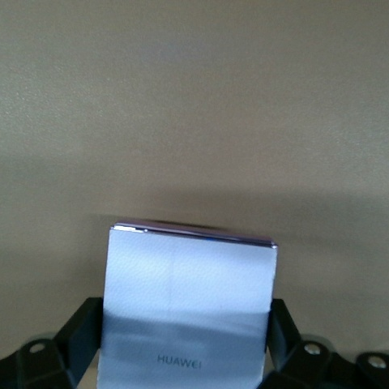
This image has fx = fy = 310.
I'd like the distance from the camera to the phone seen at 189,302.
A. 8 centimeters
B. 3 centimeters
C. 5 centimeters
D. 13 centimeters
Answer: D
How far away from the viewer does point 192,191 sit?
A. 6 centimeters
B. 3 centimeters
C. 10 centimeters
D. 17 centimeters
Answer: D
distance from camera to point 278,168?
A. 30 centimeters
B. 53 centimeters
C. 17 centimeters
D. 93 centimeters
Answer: C
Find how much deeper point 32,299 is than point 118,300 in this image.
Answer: 4 centimeters
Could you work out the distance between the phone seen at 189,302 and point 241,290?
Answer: 2 centimeters
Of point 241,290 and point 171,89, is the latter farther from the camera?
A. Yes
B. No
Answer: A
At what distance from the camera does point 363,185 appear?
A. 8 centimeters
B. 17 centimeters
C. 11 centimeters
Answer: B
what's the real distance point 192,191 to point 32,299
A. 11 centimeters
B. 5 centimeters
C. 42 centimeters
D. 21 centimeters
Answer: A
